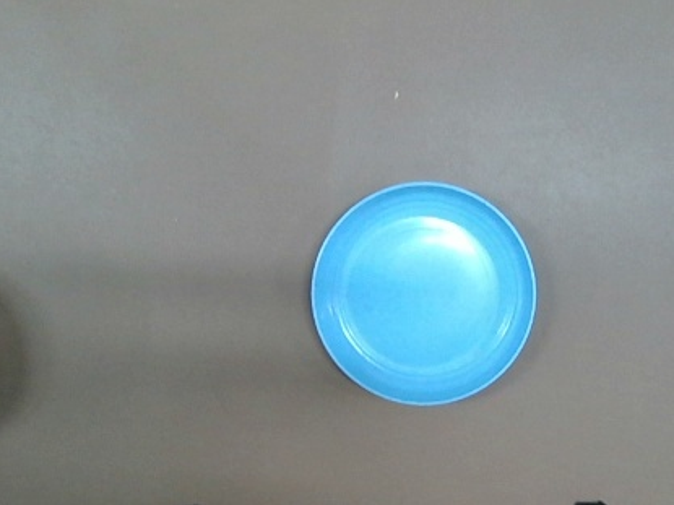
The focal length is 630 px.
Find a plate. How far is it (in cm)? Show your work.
Position in the image: (424, 276)
Edge pixels: (312, 293), (535, 293)
Span in the image = 535 - 312 = 223 px
True span ≈ 19.6 cm
Depth = focal length · true span / span in the image = 630 · 19.6 / 223 = 55.4 cm
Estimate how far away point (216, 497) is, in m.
0.597
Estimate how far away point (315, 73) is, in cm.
55.4
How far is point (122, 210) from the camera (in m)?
0.570
